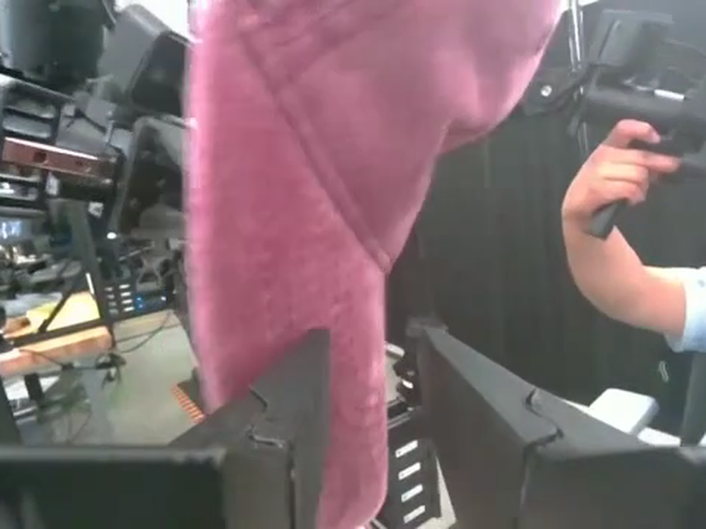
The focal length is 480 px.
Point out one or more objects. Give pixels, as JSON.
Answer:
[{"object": "hat", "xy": [358, 419]}]

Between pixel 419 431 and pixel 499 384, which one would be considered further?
pixel 419 431

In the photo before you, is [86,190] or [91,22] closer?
[86,190]

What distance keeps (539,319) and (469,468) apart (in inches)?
91.85

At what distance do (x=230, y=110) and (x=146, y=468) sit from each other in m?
0.08

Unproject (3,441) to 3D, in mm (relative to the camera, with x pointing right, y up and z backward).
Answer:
(-370, -188, -483)

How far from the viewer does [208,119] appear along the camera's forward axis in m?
0.10

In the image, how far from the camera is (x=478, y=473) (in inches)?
2.95

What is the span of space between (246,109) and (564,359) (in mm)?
2345

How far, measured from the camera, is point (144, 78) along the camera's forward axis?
0.24m

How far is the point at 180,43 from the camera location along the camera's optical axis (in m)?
0.25

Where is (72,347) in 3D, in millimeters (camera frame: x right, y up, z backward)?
(-953, -283, -1570)

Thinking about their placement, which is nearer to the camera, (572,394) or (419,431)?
(419,431)

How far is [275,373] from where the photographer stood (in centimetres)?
8.0

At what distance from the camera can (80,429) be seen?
235.2 cm

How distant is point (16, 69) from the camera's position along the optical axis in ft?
0.82

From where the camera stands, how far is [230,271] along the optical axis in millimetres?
105
